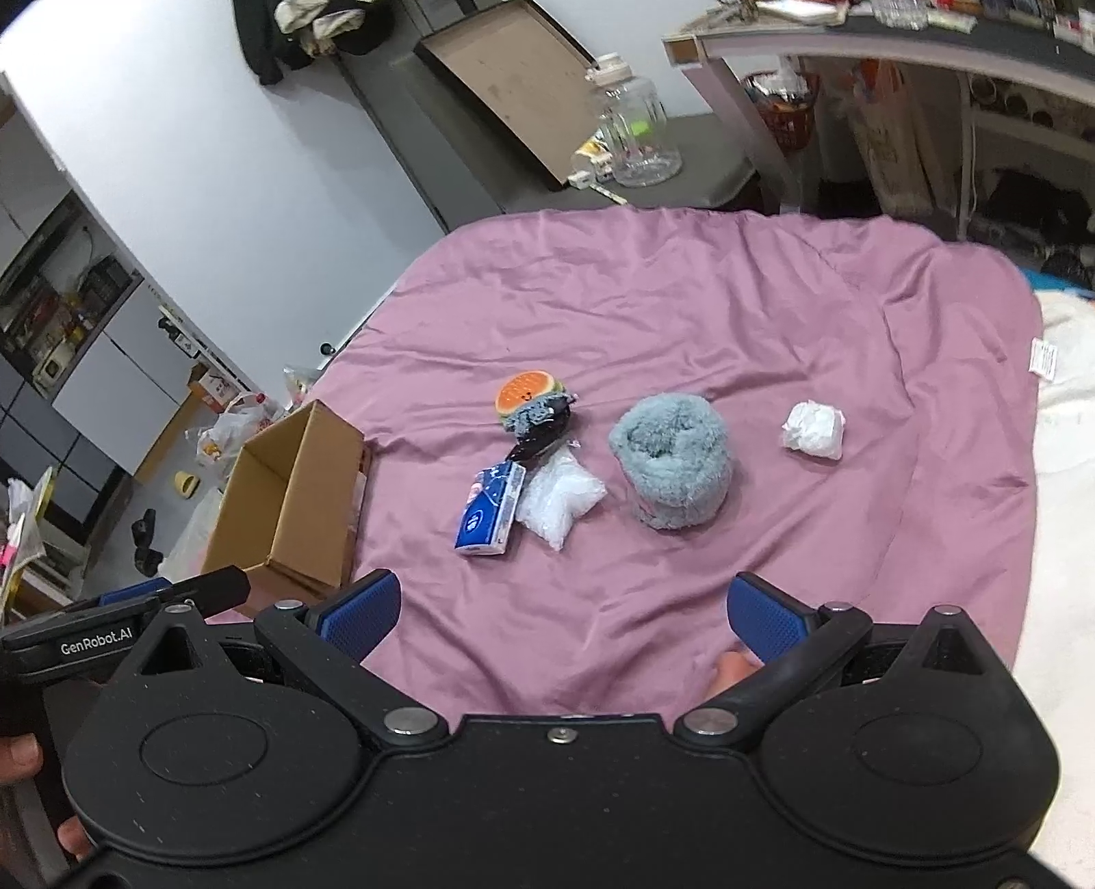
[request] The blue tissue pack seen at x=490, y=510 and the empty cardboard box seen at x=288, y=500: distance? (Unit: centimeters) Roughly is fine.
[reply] 19 centimeters
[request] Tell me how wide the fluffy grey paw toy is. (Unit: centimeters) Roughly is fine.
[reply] 7 centimeters
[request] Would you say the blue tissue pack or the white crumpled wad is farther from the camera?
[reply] The blue tissue pack
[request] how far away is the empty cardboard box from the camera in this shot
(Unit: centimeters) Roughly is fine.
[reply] 41 centimeters
